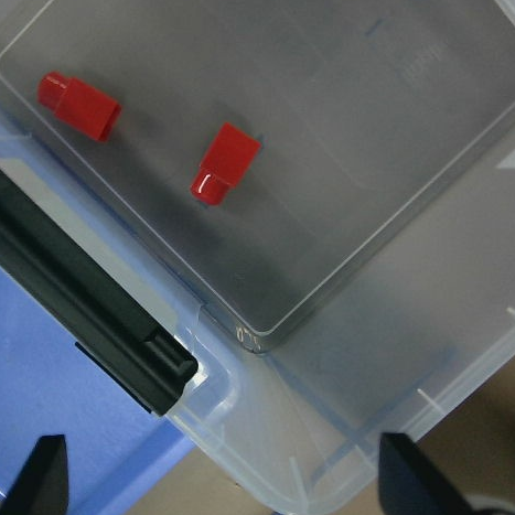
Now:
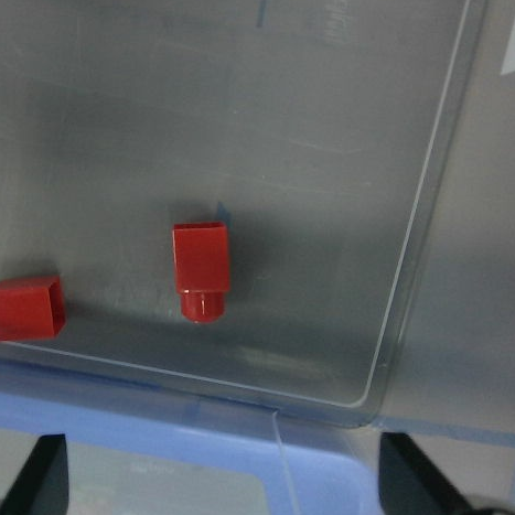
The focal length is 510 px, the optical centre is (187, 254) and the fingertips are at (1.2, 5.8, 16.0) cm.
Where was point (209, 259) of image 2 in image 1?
[235, 158]
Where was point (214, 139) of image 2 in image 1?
[287, 88]
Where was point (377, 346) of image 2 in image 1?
[300, 303]
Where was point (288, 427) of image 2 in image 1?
[206, 319]
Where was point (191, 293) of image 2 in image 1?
[207, 172]
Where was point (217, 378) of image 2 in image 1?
[180, 254]
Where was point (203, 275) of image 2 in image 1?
[224, 165]
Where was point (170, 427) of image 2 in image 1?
[133, 257]
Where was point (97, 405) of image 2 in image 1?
[90, 209]
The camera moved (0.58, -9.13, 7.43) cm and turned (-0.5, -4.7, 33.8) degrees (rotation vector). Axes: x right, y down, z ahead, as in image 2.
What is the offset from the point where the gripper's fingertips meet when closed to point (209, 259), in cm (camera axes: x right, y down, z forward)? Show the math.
Match in image 1: (235, 158)
Lens distortion: small
Corrected for the turn = (235, 158) rotated by (0.5, 4.7, -33.8) degrees = (212, 130)
Shift in y = 130 − 259 = -129 px
Pixels from centre = 130 − 254 = -124 px
Depth = (focal length × move down − pixels from centre × move ahead) ÷ shift = (510 × (-9.13) − (-124) × 7.43) ÷ (-129) = (-4656.3 − (-921.32)) ÷ (-129) = -3734.98 ÷ (-129) = 29.0 cm
Right of the camera = (x − centre x) × depth ÷ focal length = (209 − 187) × 29.0 ÷ 510 = 1.3 cm
Down from the camera = (y − centre y) × depth ÷ focal length = (259 − 254) × 29.0 ÷ 510 = 0.3 cm
Offset = (right, down, depth) − fingertips = (1.3, 0.3, 29.0) − (1.2, 5.8, 16.0) = (0.1, -5.5, 13.0) cm
Is that point where the fingertips would close? no
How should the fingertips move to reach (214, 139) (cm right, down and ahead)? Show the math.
Match in image 1: (287, 88)
Lens distortion: small
Corrected for the turn = (287, 88) rotated by (0.5, 4.7, -33.8) degrees = (216, 41)
Shift in y = 41 − 139 = -98 px
Pixels from centre = 41 − 254 = -213 px
Depth = (focal length × move down − pixels from centre × move ahead) ÷ shift = (510 × (-9.13) − (-213) × 7.43) ÷ (-98) = (-4656.3 − (-1582.59)) ÷ (-98) = -3073.71 ÷ (-98) = 31.4 cm
Right of the camera = (x − centre x) × depth ÷ focal length = (214 − 187) × 31.4 ÷ 510 = 1.7 cm
Down from the camera = (y − centre y) × depth ÷ focal length = (139 − 254) × 31.4 ÷ 510 = -7.1 cm
Offset = (right, down, depth) − fingertips = (1.7, -7.1, 31.4) − (1.2, 5.8, 16.0) = (0.5, -12.9, 15.4) cm
Is that point where the fingertips would close? no
